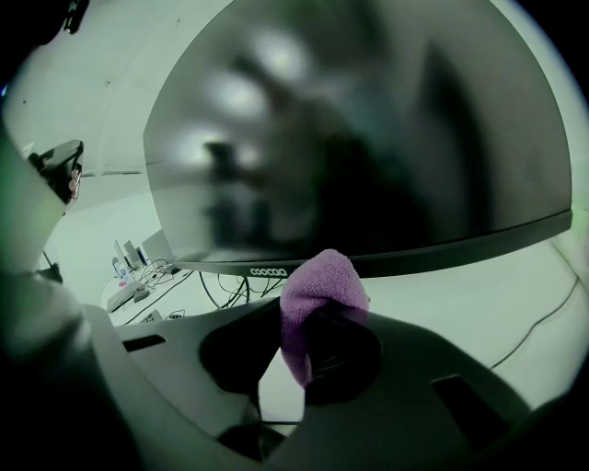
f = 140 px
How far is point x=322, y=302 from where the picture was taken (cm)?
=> 8.7 centimetres
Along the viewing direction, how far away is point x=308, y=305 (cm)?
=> 8.6 centimetres
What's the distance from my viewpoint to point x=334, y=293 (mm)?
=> 82 millimetres
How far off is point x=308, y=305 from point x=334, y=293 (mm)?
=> 19 millimetres
